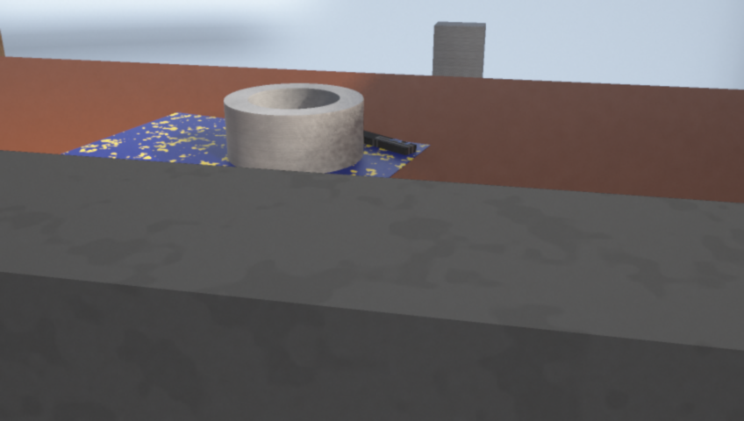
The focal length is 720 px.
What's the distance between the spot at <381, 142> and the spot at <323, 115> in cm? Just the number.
9.0
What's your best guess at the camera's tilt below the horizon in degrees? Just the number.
22
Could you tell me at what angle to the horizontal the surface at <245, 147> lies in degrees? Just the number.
90
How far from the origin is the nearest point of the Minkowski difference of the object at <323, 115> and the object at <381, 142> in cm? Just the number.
0.5
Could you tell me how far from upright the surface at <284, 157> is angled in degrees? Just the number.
0
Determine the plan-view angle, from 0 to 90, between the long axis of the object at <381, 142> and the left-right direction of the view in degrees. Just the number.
44
